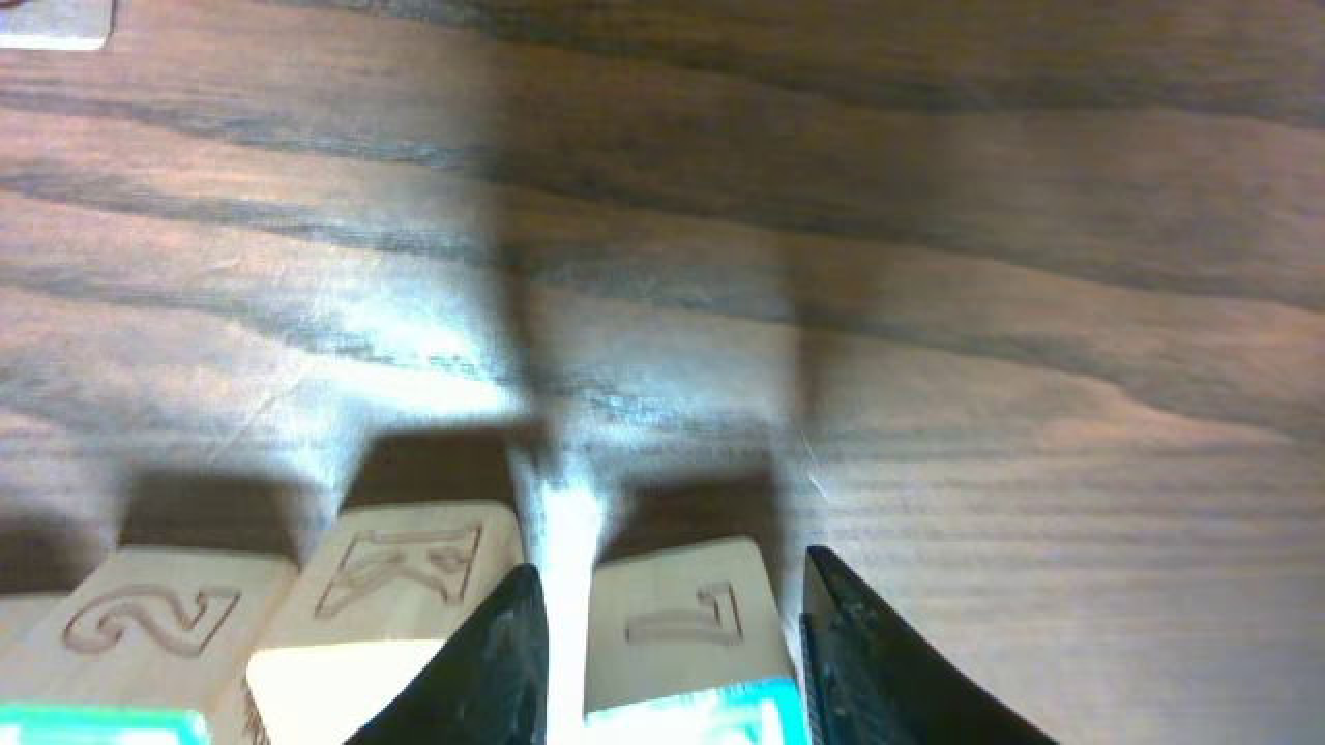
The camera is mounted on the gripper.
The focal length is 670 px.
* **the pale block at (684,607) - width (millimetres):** 28
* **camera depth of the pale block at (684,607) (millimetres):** 102
